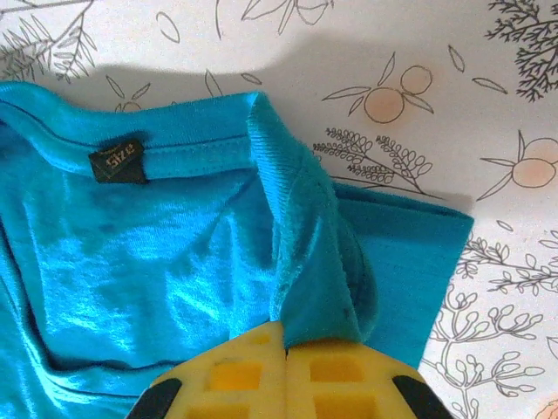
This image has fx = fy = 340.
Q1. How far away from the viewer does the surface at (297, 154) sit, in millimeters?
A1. Roughly 99mm.

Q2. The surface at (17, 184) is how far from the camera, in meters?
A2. 0.138m.

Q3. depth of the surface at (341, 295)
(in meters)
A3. Somewhere near 0.085m.

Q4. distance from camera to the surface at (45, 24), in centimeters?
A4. About 12.2cm.

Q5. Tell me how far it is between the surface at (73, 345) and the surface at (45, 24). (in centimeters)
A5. Looks like 13.1cm.

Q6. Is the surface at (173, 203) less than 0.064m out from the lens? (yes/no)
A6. No

